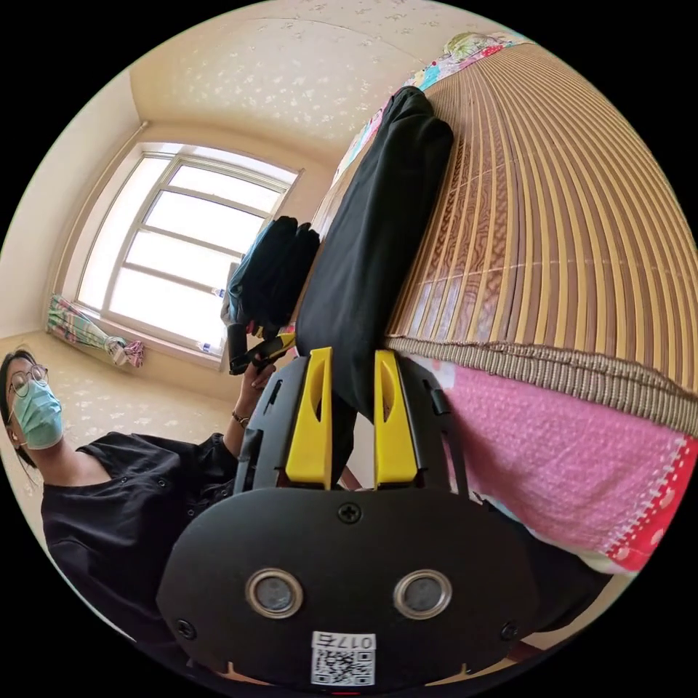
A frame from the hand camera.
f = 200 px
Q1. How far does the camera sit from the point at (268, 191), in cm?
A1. The distance from the camera to the point at (268, 191) is 156.8cm.

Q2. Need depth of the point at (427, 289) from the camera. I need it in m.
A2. The estimated depth of the point at (427, 289) from the camera is 0.139m.

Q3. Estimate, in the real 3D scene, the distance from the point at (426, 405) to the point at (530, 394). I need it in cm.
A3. Going straight from the point at (426, 405) to the point at (530, 394) covers 4.5cm.

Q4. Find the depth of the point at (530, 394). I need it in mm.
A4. Looking through the camera, the point at (530, 394) is about 61mm away.

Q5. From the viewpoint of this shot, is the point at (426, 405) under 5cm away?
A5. No.

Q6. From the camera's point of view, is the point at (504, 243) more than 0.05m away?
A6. Yes.

